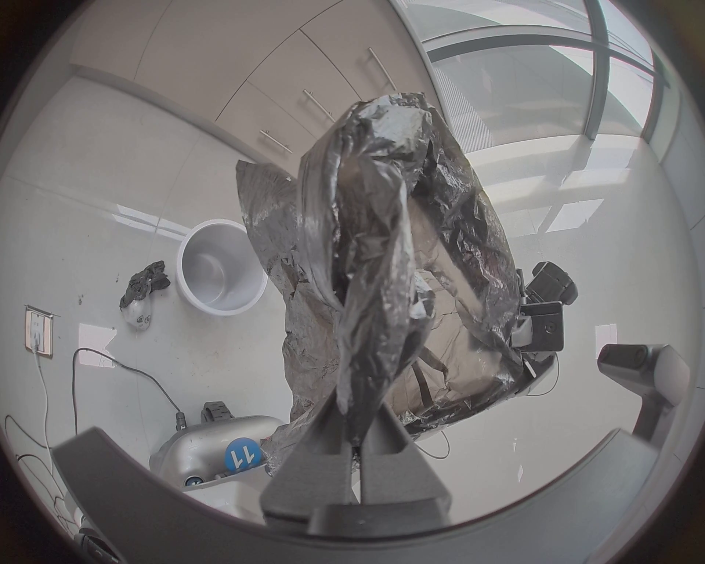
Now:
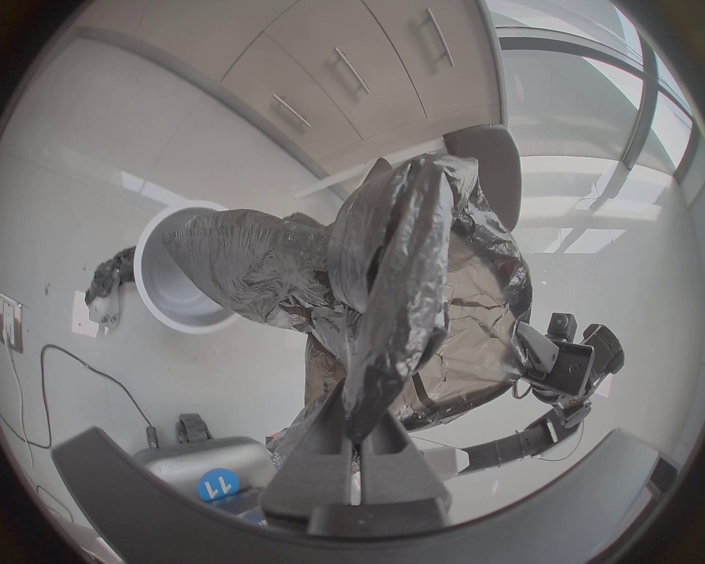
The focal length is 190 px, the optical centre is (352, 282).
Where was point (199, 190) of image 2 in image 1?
[208, 214]
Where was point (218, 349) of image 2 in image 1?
[236, 344]
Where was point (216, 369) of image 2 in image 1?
[235, 362]
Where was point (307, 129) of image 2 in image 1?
[290, 155]
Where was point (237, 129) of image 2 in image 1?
[231, 160]
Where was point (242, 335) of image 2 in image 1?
[255, 331]
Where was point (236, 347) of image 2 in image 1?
[250, 341]
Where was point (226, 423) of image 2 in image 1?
[246, 412]
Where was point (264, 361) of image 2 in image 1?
[275, 354]
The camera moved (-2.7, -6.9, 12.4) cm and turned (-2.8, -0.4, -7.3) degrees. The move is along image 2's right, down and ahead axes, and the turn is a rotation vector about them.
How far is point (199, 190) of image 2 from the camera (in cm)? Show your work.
Match in image 1: (208, 214)
Lens distortion: too large to triangulate
Depth by eye ~ 43.1 cm
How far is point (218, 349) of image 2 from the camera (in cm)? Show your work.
Match in image 1: (236, 344)
Lens distortion: too large to triangulate
Depth by eye ~ 49.1 cm
